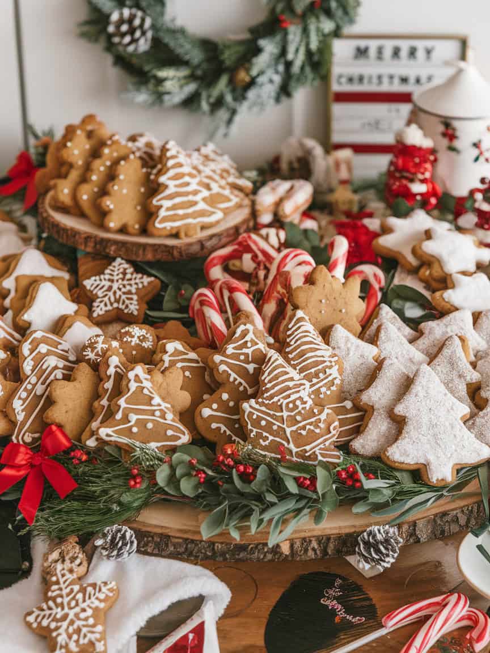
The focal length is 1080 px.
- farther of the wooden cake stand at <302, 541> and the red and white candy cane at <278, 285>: the red and white candy cane
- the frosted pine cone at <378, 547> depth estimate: 40 in
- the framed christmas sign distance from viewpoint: 63 in
